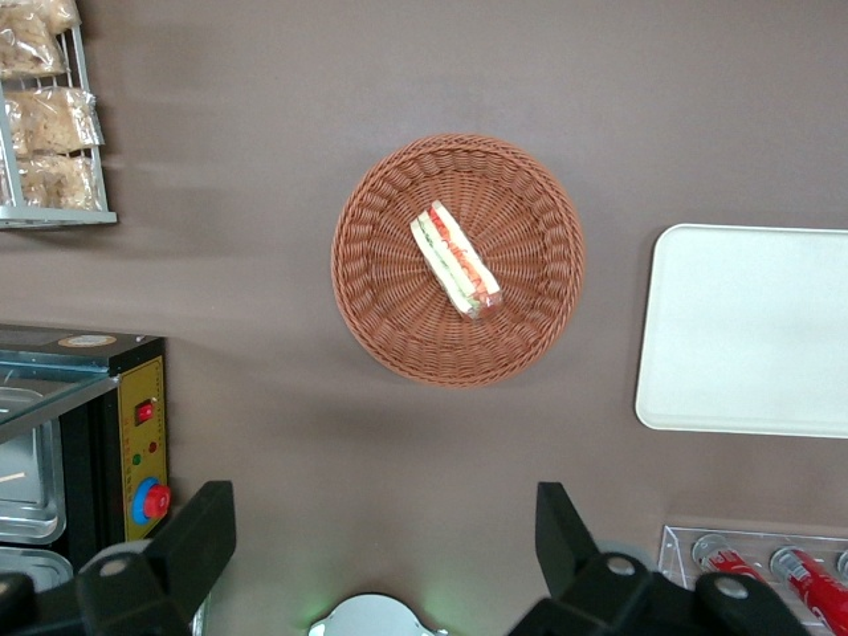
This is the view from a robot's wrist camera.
The sandwich — how far ahead of the fingertips along the approach axis in cm? Tell me briefly. Close to 40.1cm.
To get my fingers lined up with the sandwich, which way and how far do I move sideways in cm? Answer in a sentence. I'd say 4.5cm to the right.
Vertical offset of the sandwich w.r.t. gripper axis, gripper frame. [cm] Tell me briefly. Around 5.4cm up, I think.
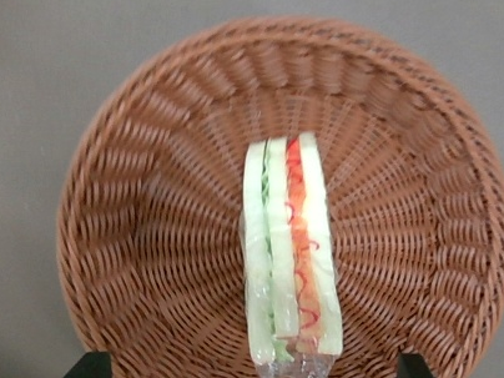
The sandwich at (287, 263) — how far ahead of the fingertips along the approach axis in cm? Tell me briefly. Close to 10.0cm.
To get my fingers lined up with the basket at (141, 150), which way and how far do I move sideways in cm? Answer in a sentence. I'd say 9.1cm to the left.
Vertical offset of the basket at (141, 150) w.r.t. gripper axis, gripper frame. [cm] Tell me briefly. Around 6.2cm up, I think.
